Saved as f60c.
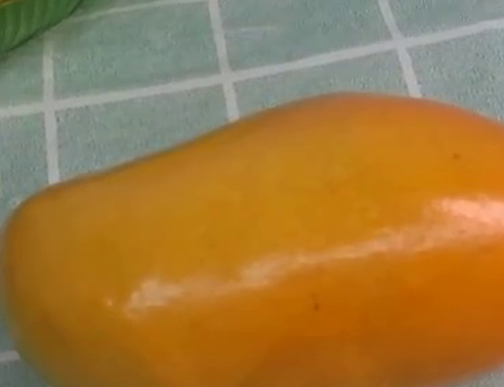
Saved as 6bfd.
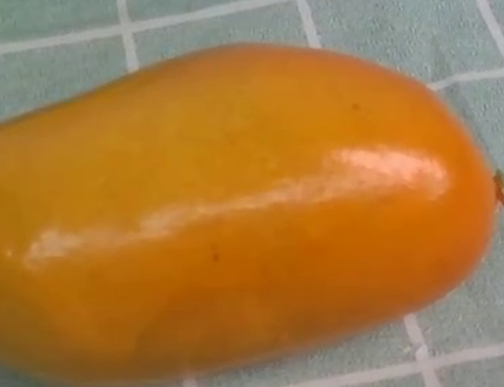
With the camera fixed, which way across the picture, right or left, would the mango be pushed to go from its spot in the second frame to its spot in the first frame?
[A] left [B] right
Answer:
B
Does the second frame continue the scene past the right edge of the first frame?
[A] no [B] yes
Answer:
B
